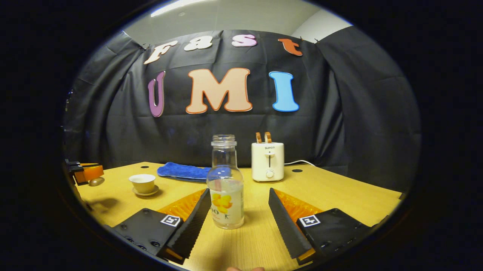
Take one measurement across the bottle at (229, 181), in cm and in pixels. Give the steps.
Actual span ~ 6.1 cm
Opposite edges: (206, 182), (243, 181)
Span in pixels = sqrt((243 - 206)**2 + (182 - 181)**2) = 37 px
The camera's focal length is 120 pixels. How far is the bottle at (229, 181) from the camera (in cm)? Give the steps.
Distance = focal length * actual span / span in pixels = 120 * 6.1 / 37 = 19.8 cm
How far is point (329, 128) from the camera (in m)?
0.63
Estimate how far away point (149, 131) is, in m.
0.65
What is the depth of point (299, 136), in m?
0.68
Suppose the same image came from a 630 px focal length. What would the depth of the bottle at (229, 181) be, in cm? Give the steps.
Distance = focal length * actual span / span in pixels = 630 * 6.1 / 37 = 103.9 cm
